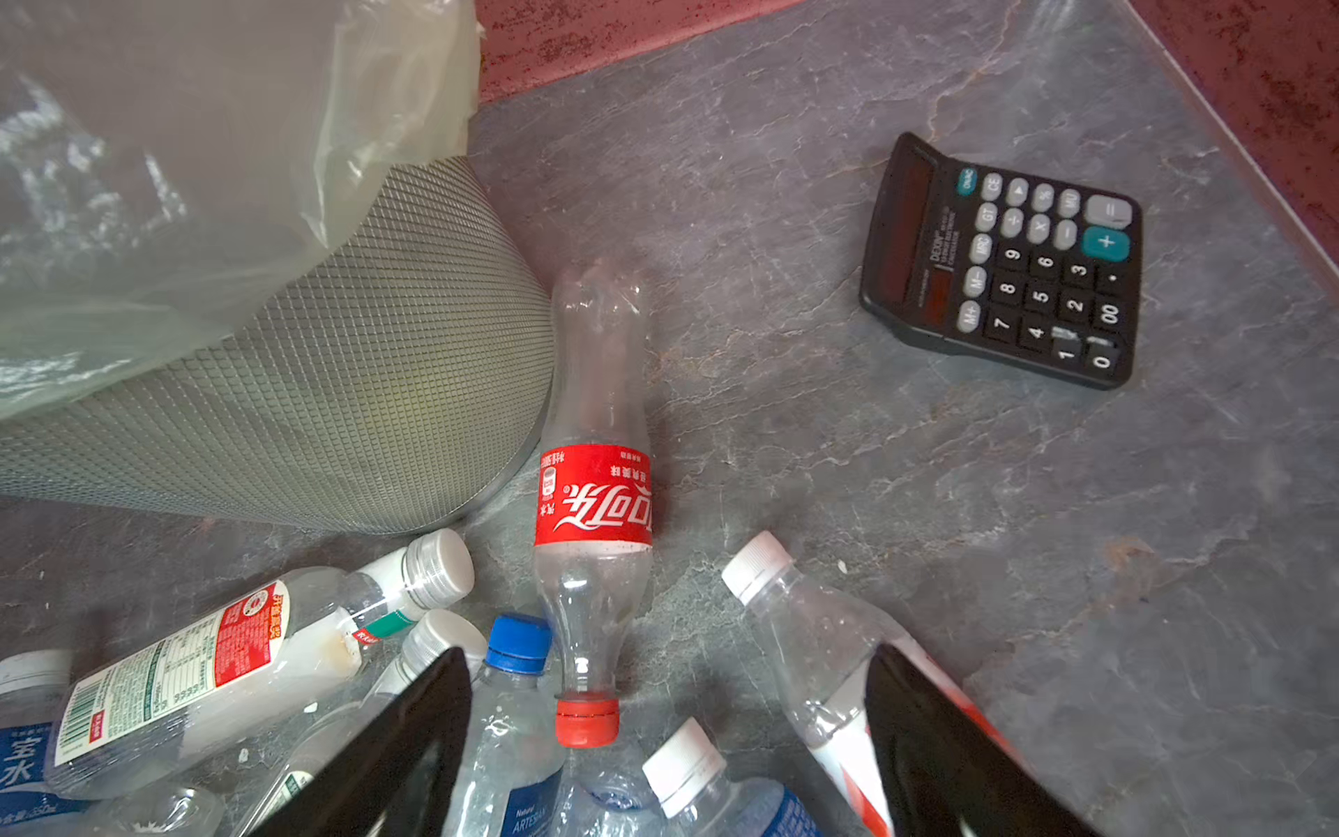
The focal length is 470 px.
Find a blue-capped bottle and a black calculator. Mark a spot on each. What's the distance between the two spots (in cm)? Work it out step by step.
Blue-capped bottle: pixel (504, 797), depth: about 20.0 cm
Black calculator: pixel (1001, 257), depth: about 26.6 cm
Gap in the image plane: about 35.0 cm
Depth gap = 26.6 - 20.0 = 6.6 cm
Straight-line distance = sqrt(gap in the image plane^2 + depth gap^2) = sqrt(35.0^2 + 6.6^2) = 35.6 cm
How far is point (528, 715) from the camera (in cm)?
22.7
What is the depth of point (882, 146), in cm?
33.9
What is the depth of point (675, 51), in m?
0.423
